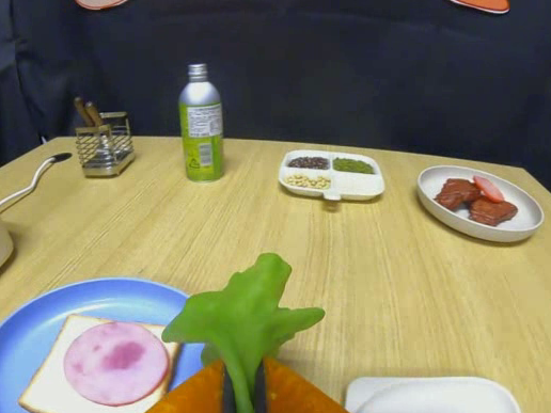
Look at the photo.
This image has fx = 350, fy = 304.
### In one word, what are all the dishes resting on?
Table

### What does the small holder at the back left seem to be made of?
Shiny metal

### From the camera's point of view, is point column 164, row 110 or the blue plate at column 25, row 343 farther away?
point column 164, row 110

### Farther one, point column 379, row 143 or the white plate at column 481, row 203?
point column 379, row 143

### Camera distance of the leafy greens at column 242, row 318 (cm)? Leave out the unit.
15.8

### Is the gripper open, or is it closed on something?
Closed on a green leaf

